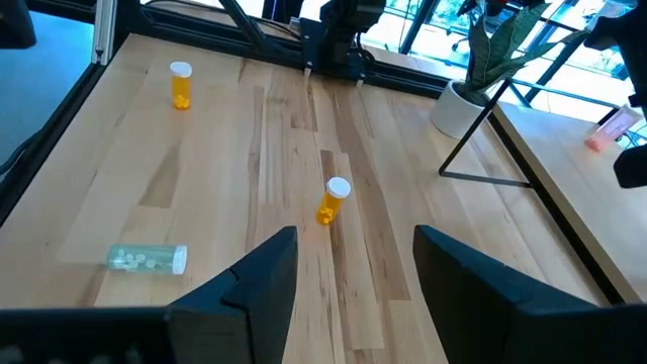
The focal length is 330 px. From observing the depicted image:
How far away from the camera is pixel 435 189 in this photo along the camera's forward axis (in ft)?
1.668

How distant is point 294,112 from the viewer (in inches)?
20.89

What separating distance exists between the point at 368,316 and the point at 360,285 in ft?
0.113

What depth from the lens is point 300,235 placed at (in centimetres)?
38.1

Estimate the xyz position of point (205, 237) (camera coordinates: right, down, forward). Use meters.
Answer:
(-0.132, 0.057, 0.343)

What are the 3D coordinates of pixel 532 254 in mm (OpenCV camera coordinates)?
(297, 105, 477)

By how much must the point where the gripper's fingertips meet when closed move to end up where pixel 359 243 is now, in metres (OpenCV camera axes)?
(0.024, 0.055, 0.288)

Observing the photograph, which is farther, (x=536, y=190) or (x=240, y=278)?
(x=536, y=190)

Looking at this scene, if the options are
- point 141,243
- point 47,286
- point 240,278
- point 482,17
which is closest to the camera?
point 240,278

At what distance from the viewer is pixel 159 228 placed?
33.5cm

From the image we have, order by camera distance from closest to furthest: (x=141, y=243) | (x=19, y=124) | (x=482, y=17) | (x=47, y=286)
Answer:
1. (x=47, y=286)
2. (x=141, y=243)
3. (x=19, y=124)
4. (x=482, y=17)

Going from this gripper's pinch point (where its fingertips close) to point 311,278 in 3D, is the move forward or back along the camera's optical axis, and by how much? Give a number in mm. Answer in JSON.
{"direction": "forward", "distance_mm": 238}

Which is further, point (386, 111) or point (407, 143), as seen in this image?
point (386, 111)

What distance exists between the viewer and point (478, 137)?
65.7 centimetres

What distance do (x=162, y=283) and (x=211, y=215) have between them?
0.088 m

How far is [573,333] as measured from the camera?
0.046m

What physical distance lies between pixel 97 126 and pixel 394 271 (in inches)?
15.82

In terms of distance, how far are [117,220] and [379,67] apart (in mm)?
562

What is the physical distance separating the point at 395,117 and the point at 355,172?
0.629 feet

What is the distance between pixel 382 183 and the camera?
18.93 inches

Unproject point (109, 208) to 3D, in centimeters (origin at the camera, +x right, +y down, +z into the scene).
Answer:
(-22.7, 2.6, 33.1)

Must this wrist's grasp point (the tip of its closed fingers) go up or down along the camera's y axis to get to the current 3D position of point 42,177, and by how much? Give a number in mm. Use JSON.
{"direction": "up", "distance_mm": 24}

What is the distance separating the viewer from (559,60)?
10.150 ft

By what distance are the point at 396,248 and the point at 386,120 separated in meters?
0.272

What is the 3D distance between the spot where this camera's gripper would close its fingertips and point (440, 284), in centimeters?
3.1

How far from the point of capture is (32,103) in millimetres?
389

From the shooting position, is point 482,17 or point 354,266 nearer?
point 354,266
